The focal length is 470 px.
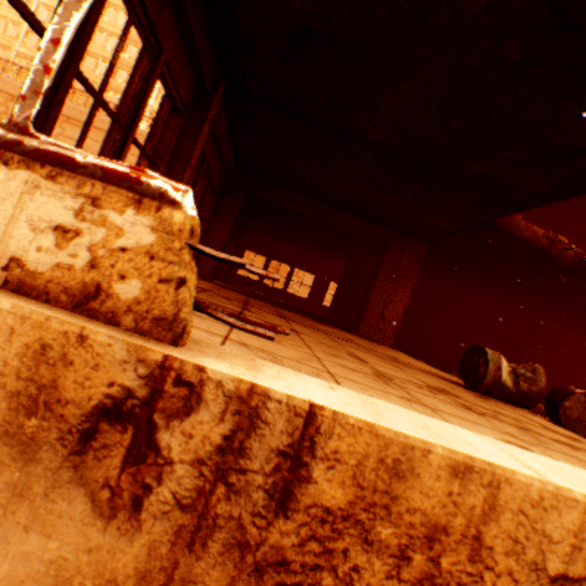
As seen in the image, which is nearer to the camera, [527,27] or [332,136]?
[527,27]

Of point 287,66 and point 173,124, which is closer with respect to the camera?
point 287,66

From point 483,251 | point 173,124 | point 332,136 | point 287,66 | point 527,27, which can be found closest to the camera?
point 527,27

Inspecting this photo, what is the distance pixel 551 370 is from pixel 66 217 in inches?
743

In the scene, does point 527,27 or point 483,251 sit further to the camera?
point 483,251

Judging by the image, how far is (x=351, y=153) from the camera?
23.1 ft

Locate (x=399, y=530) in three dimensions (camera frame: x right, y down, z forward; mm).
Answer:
(276, 604, 1207)

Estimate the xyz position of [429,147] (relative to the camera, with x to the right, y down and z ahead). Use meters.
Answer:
(1.73, -1.83, 5.75)

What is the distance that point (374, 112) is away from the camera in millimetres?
5368

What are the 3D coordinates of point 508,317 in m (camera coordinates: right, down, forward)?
(7.91, 0.87, 16.70)

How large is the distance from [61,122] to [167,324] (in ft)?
166

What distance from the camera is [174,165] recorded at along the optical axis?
5979 mm

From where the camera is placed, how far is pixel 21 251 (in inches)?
49.6

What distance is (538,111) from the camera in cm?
407

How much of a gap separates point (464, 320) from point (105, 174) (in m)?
16.7

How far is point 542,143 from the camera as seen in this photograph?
4.59 m

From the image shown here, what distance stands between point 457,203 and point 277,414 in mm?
7081

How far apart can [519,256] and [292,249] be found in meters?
15.9

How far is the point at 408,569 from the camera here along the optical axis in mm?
1211

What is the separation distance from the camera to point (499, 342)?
54.8 feet

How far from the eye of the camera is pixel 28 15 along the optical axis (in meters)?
2.53

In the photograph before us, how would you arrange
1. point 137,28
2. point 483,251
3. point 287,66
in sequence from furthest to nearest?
point 483,251
point 287,66
point 137,28

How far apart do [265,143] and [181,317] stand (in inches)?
289
